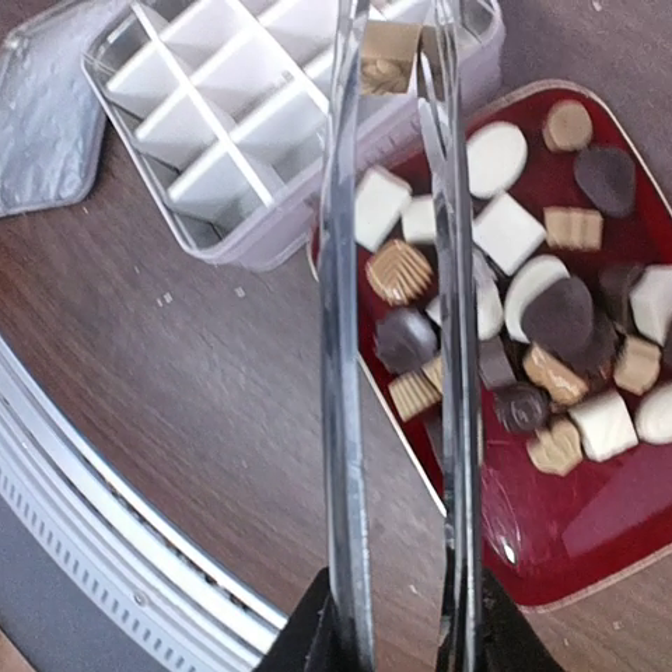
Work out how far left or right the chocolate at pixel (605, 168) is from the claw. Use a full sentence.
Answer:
Measured sideways from the fingers, the position of the chocolate at pixel (605, 168) is 95 millimeters right.
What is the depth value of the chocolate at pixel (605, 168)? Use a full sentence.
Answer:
The chocolate at pixel (605, 168) appears at a camera distance of 201 millimeters.
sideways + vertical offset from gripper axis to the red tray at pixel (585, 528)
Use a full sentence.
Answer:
Aligning the claw with the red tray at pixel (585, 528) in the gripper's own frame takes 99 millimeters right and 101 millimeters down.
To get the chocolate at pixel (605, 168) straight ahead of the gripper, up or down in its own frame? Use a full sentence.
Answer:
In gripper coordinates, the vertical direction toward the chocolate at pixel (605, 168) is up.
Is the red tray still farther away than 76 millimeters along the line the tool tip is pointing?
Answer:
Yes
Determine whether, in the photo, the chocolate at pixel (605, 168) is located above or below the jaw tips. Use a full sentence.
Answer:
In the photo, the chocolate at pixel (605, 168) is above the jaw tips.
